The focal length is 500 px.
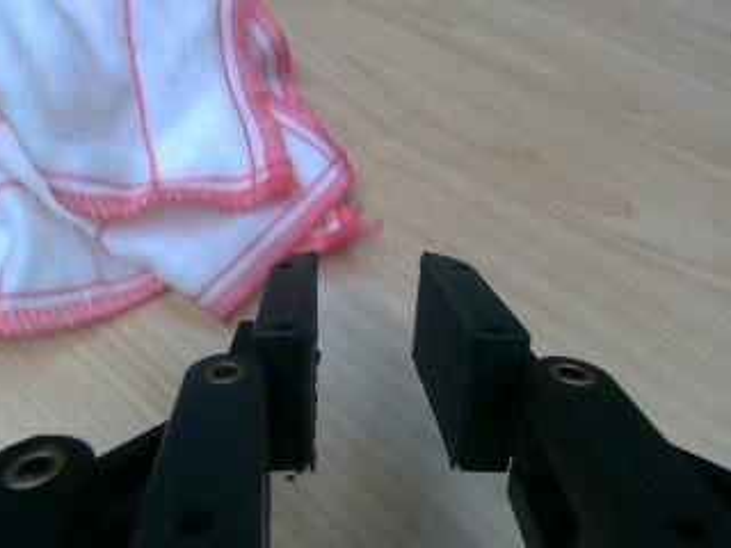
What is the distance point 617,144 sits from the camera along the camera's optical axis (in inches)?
8.77

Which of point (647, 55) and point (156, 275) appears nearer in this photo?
point (156, 275)

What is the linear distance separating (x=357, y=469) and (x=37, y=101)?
13.2cm

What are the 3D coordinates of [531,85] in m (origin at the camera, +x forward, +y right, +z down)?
(0.238, 0.076, -0.088)

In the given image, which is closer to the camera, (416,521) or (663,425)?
(416,521)

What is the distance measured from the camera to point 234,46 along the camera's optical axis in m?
0.168

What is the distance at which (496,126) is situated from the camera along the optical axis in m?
0.219

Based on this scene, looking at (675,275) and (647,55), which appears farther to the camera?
(647,55)

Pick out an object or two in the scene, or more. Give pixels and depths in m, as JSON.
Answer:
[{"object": "cloth", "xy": [85, 147], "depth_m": 0.135}]

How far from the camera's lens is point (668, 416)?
0.157 metres

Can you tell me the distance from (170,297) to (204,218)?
28 mm

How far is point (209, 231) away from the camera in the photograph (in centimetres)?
15.2

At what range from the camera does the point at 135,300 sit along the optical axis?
0.150 m

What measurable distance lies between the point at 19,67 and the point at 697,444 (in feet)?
0.712

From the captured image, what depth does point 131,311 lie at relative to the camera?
0.150 m

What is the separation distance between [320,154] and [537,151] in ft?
0.318

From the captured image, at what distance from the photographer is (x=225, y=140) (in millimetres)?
157

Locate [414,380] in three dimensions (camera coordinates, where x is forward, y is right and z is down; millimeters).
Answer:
(152, 14, 32)
